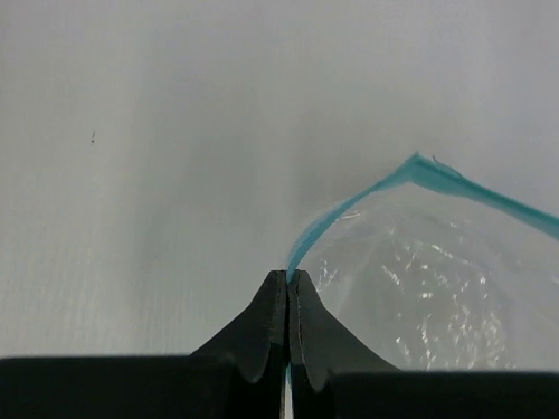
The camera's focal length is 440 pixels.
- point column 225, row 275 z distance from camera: 23.2 cm
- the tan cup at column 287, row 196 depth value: not found
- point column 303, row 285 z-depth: 12.6 cm
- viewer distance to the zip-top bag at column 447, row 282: 25.4 cm
